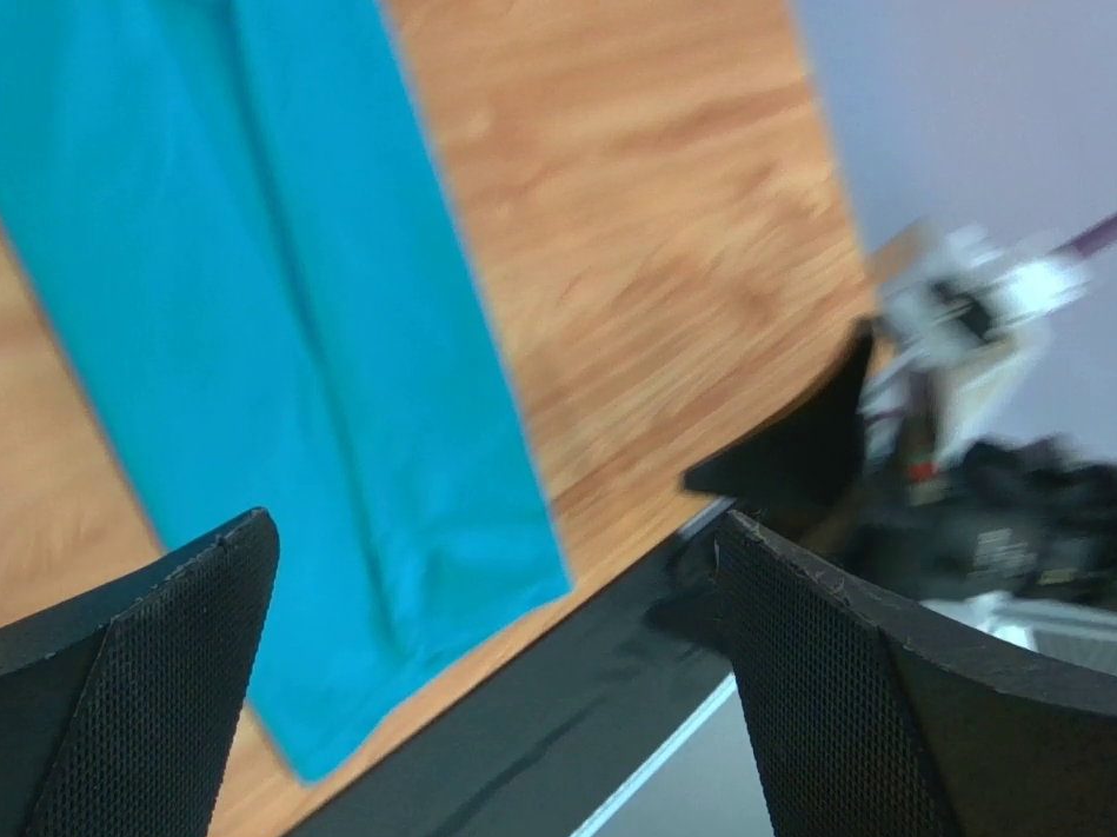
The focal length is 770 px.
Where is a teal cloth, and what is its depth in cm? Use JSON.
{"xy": [186, 131], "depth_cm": 36.2}
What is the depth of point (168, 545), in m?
0.350
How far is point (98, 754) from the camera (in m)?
0.084
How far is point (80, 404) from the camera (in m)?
0.333
